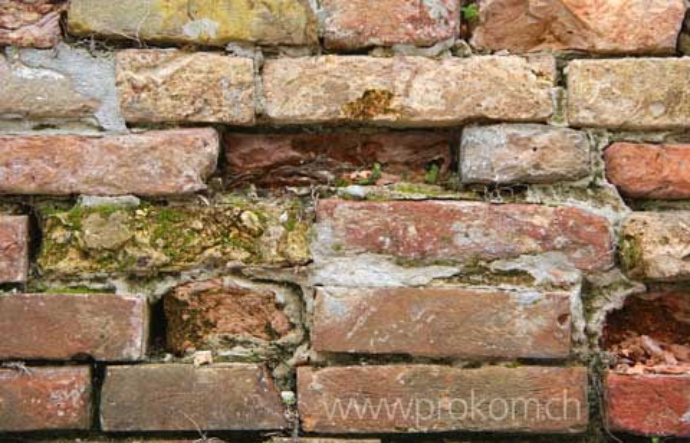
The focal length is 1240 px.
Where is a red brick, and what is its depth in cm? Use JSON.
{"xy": [462, 230], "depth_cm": 109.5}
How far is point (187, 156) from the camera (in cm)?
110.0
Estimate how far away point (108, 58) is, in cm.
111.1
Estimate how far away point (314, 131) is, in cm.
113.5
